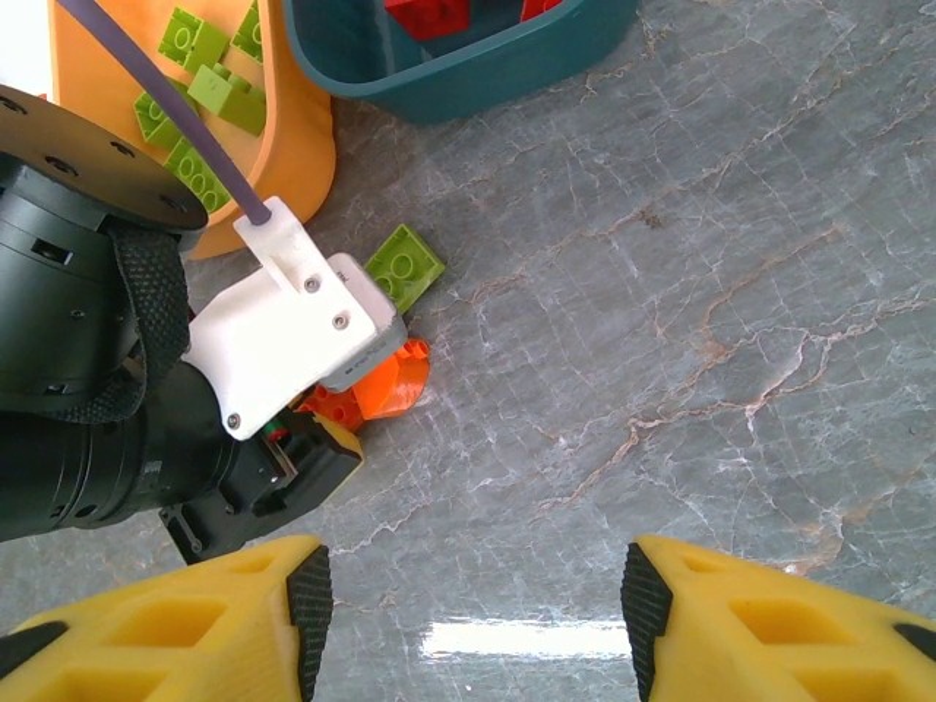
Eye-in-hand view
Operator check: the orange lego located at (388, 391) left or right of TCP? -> From what I can see, left.
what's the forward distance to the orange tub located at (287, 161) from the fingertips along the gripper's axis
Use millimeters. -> The orange tub located at (287, 161): 218 mm.
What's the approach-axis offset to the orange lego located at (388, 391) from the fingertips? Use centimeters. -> That'd be 16.6 cm.
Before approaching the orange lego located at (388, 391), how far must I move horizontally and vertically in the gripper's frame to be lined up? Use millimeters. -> It's 41 mm left and 65 mm down in the gripper's frame.
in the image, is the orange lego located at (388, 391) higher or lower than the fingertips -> In the image, the orange lego located at (388, 391) appears higher than the fingertips.
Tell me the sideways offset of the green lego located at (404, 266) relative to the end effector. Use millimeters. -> About 36 mm left.
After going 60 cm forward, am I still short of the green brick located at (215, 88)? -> No.
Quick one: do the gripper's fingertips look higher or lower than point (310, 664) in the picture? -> The gripper's fingertips are higher in the picture.
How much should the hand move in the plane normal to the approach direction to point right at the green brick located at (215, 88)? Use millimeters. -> Go 147 mm left and 63 mm up.
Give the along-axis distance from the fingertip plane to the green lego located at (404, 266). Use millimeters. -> The green lego located at (404, 266): 215 mm.
